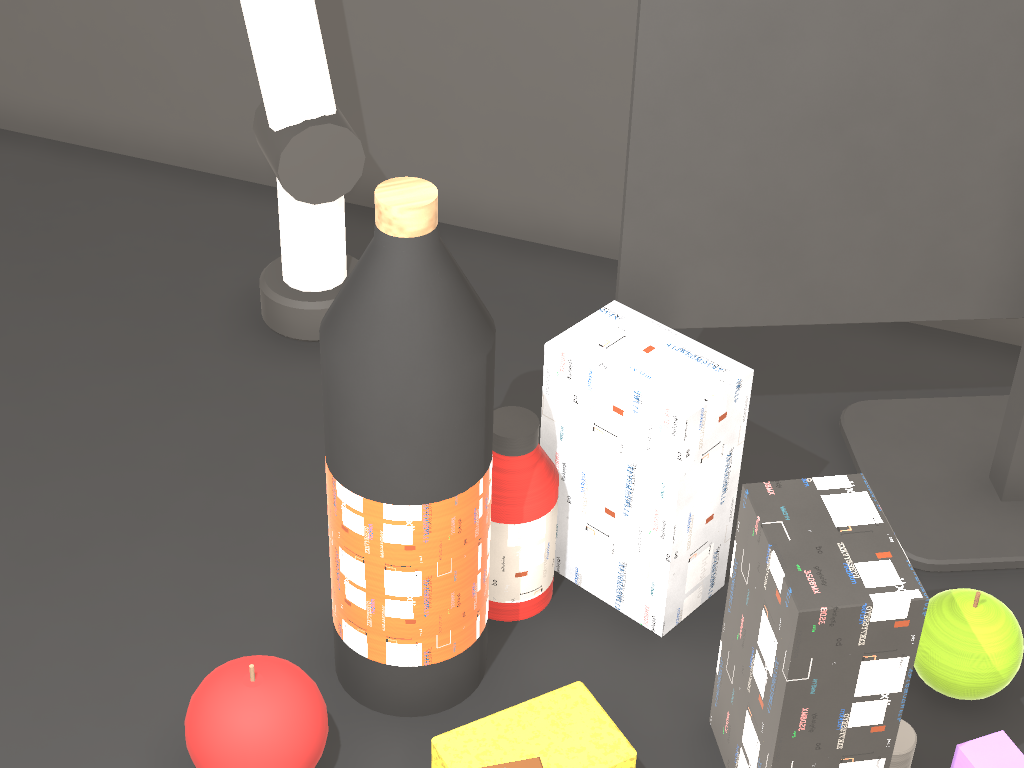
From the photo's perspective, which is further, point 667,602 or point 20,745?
point 667,602

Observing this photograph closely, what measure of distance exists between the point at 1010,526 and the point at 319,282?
507 millimetres

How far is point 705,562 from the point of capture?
3.289ft

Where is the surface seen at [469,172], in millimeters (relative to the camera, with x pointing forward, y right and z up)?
(1343, -34, 168)

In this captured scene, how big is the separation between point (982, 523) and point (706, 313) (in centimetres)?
23.3

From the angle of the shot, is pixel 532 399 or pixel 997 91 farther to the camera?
pixel 532 399

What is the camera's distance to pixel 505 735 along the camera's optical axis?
89.3cm

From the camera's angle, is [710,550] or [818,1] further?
[710,550]

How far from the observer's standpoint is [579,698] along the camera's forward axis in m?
0.92

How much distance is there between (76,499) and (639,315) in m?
0.39

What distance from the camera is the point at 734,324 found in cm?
102.5

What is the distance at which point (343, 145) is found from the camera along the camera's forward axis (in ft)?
3.79

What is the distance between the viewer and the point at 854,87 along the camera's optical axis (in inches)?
36.88

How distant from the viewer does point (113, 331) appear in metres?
1.24

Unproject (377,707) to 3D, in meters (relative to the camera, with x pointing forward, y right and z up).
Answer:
(0.945, -0.075, -0.181)

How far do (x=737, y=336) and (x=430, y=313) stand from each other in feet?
1.63

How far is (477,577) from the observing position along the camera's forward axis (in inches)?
35.87
